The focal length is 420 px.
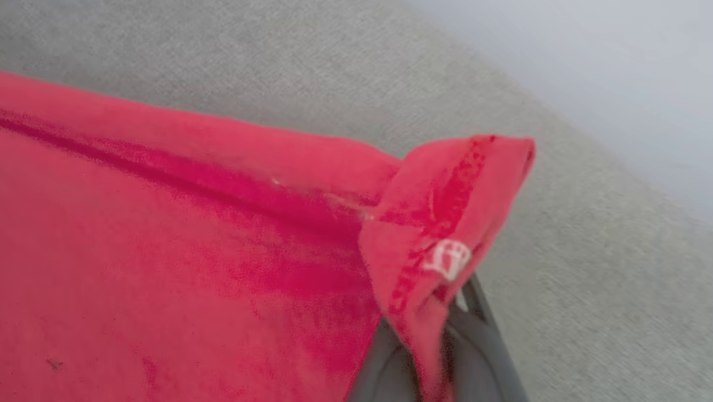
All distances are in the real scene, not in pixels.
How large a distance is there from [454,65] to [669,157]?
23.8 centimetres

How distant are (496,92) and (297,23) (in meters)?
0.136

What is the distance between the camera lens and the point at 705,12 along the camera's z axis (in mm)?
230

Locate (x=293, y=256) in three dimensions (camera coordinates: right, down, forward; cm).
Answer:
(-3.0, 2.6, 21.1)

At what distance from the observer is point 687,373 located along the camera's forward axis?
0.680ft

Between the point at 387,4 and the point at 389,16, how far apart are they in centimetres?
1.1

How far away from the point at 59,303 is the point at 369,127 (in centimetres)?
16.5

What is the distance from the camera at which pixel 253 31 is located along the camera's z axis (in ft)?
0.897

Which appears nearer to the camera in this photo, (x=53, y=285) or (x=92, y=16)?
(x=53, y=285)

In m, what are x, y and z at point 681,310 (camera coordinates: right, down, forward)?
(0.187, 0.064, 0.217)

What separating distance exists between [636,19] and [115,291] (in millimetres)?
350

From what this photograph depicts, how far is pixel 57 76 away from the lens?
0.263 meters

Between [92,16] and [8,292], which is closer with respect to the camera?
[8,292]

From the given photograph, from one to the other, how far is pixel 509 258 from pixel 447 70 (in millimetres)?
123

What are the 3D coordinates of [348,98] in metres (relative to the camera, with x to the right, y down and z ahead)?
(-0.005, -0.062, 0.257)

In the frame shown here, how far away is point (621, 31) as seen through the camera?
0.924 feet

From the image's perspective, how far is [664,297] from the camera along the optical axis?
8.64 inches

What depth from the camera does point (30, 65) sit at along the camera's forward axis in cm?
26.6

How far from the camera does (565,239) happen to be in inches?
8.99

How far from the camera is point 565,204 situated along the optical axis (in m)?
0.235
